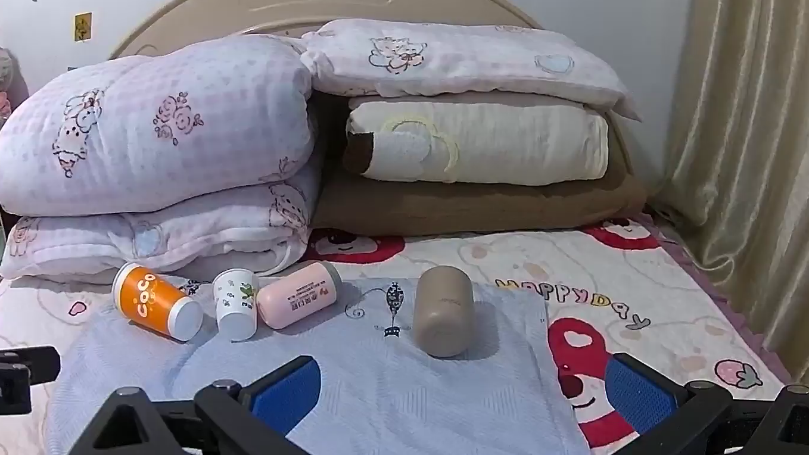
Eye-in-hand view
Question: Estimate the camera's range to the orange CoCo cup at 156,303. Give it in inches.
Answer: 19.1 inches

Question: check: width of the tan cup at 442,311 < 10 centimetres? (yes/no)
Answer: Yes

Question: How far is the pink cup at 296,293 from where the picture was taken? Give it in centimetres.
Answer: 55.1 centimetres

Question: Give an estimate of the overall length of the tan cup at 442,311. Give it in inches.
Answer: 4.8 inches

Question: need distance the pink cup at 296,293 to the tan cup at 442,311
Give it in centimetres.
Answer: 19.7 centimetres

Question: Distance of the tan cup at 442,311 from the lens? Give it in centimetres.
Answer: 51.6 centimetres

